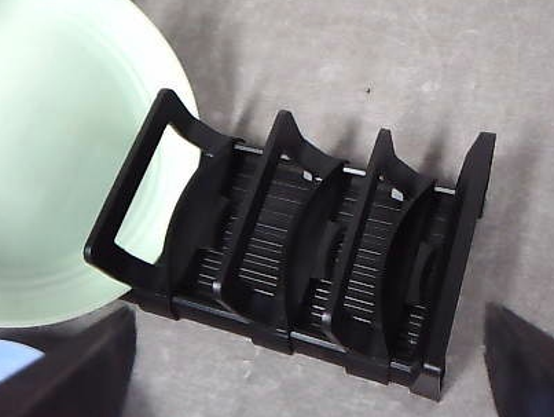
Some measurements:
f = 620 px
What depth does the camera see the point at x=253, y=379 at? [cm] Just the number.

35.0

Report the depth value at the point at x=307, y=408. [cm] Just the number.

33.7

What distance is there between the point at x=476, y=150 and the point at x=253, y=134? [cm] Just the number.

16.5

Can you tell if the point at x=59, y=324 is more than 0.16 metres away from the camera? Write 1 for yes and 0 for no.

1

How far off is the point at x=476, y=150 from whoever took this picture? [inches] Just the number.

11.5

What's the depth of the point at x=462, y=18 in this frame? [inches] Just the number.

16.2

